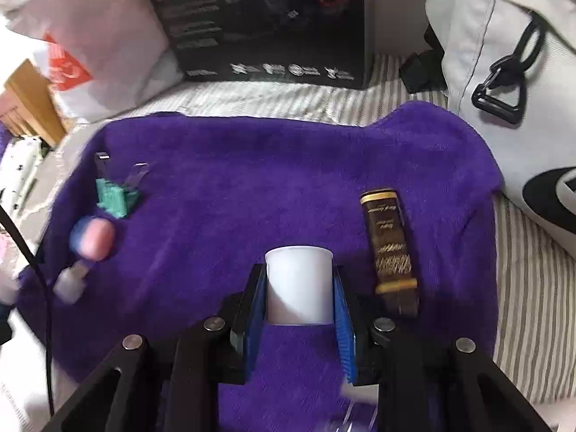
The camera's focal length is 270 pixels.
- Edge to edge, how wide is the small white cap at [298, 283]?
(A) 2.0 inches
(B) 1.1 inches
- B
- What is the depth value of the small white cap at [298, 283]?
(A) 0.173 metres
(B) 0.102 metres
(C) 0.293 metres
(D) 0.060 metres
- B
